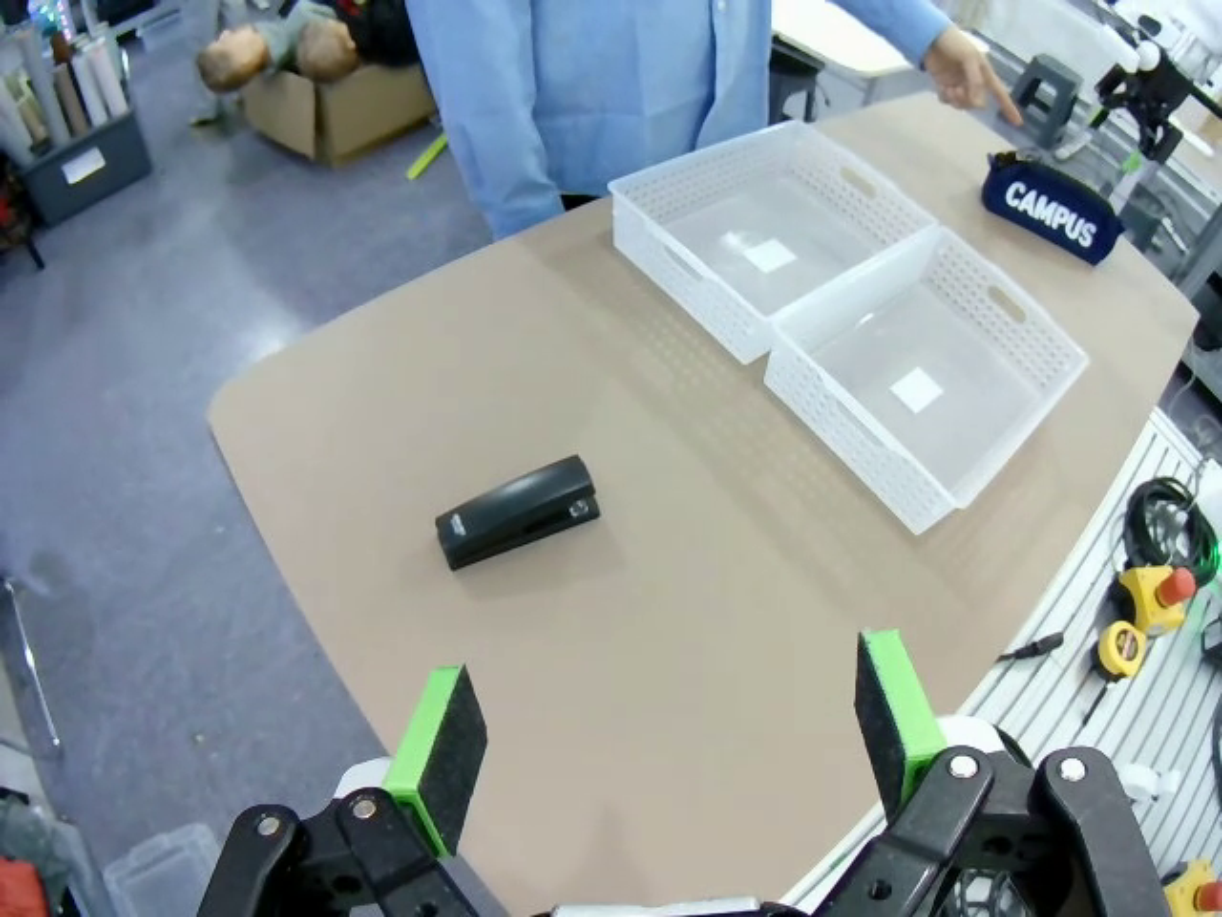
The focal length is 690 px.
dist the larger basket at x=930, y=375 to the pouch at x=1053, y=209? [mm]
417 mm

How long do you think the stapler is? [mm]
114 mm

distance camera the larger basket at x=930, y=375
[mm]
638 mm

